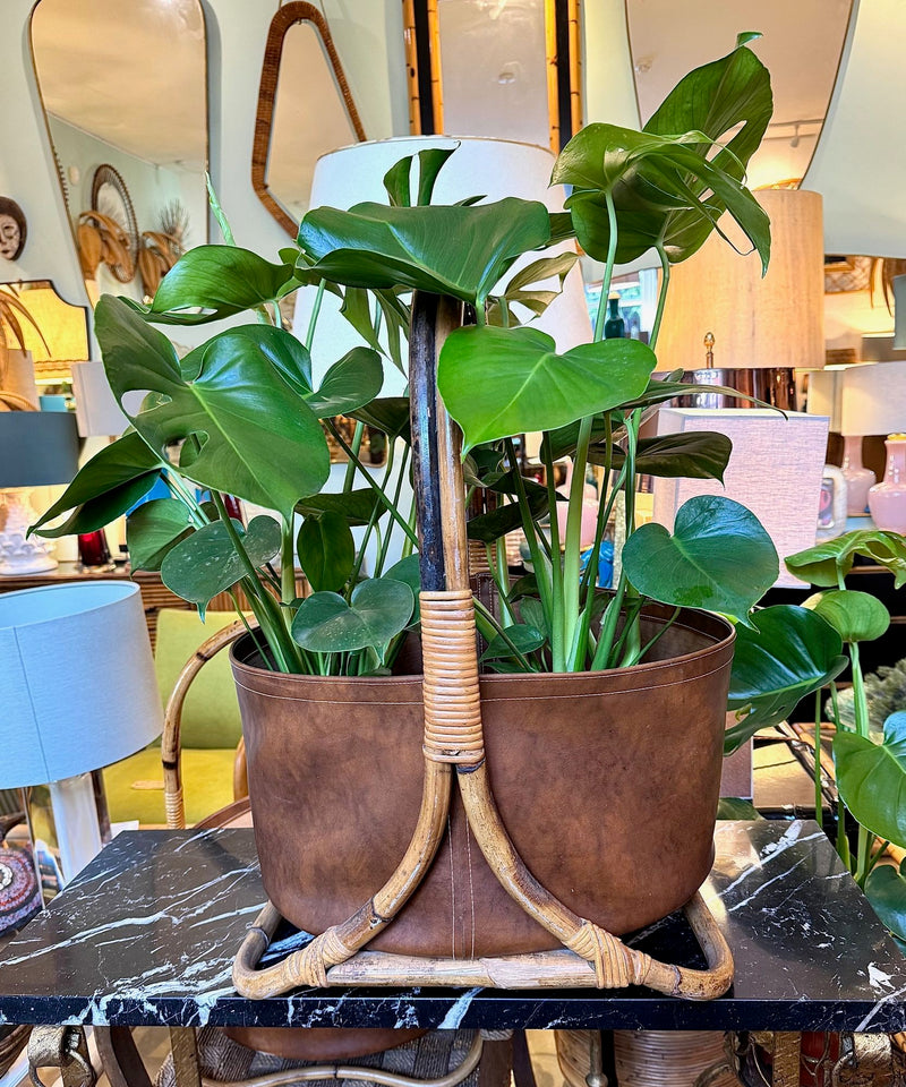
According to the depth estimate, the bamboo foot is 38.4 inches from the camera.
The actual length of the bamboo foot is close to 15.4 inches.
